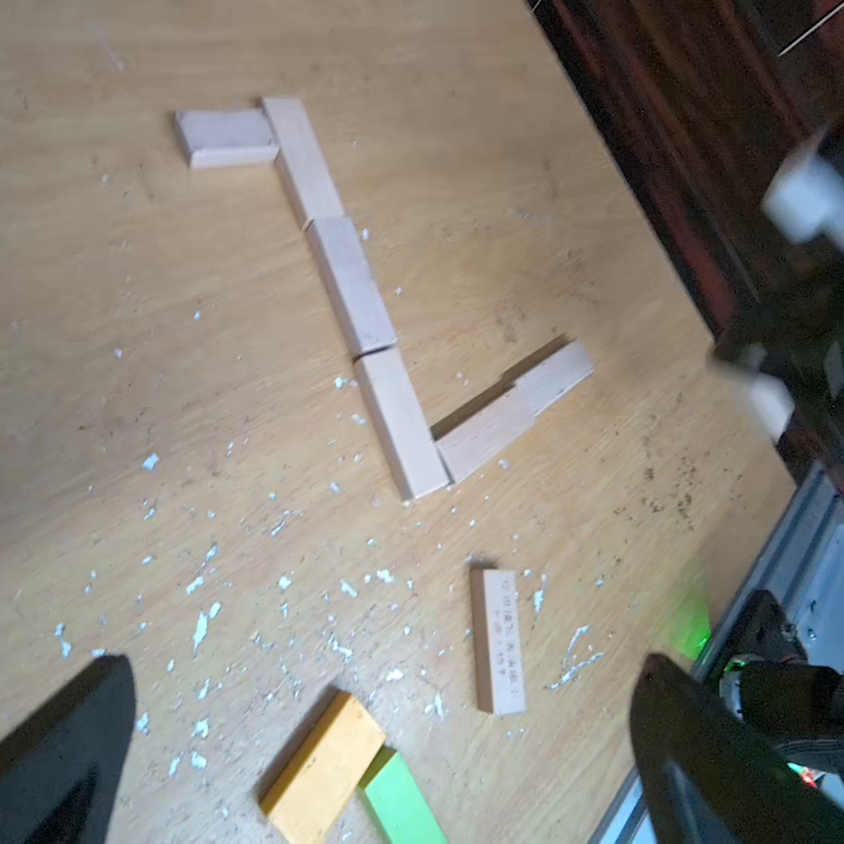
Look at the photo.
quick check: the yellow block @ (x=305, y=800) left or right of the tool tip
left
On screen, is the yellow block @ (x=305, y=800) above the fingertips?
No
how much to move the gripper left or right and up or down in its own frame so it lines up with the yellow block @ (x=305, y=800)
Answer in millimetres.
31 to the left, 178 down
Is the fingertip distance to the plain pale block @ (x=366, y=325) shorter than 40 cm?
Yes
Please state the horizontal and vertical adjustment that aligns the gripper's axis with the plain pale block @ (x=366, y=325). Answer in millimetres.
3 to the left, 29 down
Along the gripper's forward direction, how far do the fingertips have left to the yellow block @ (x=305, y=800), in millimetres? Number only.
70
